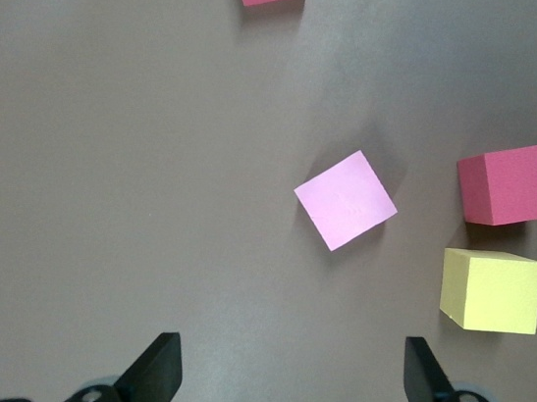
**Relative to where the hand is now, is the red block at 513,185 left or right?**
right

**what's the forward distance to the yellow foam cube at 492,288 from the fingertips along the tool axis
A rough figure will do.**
6 in ahead.

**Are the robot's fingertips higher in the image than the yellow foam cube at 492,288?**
No.

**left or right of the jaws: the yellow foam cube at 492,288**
Right!

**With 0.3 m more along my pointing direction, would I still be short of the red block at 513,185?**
No.

